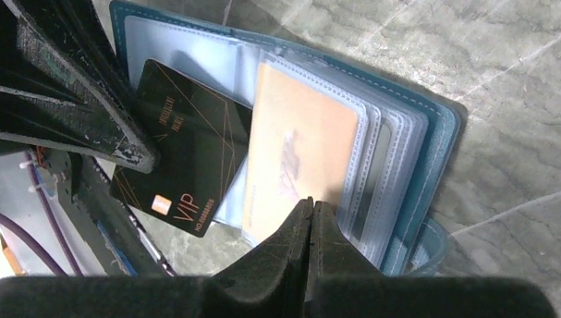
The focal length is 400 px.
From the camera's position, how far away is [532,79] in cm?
10.5

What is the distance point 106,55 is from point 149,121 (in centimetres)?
3.2

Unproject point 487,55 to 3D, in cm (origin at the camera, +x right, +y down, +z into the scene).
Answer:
(6.1, -3.1, 11.2)

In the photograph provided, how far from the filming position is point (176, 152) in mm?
196

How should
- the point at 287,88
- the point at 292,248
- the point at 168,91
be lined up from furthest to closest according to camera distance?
the point at 168,91 → the point at 287,88 → the point at 292,248

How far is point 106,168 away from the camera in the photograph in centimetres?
36.3

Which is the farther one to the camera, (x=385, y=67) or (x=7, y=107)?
(x=7, y=107)

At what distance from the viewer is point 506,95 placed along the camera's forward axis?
0.11 meters

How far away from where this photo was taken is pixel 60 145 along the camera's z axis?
192 millimetres

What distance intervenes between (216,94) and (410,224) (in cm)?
9.6

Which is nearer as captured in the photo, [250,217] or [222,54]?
[222,54]

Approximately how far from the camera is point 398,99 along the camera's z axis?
134mm

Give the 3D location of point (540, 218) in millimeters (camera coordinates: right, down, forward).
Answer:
(79, 18, 113)

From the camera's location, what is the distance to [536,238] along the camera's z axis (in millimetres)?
115

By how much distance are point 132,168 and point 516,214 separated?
0.16 metres

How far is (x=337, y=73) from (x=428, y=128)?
4.0 cm

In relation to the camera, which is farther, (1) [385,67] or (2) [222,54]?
(2) [222,54]

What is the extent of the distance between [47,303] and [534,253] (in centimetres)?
13.0

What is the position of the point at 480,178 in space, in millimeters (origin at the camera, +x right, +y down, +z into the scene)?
(65, 6, 123)

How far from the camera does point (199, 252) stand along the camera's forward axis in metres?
0.28

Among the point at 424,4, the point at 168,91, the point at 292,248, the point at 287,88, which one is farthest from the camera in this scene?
the point at 168,91

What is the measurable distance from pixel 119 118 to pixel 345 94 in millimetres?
104

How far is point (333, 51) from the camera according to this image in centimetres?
15.3
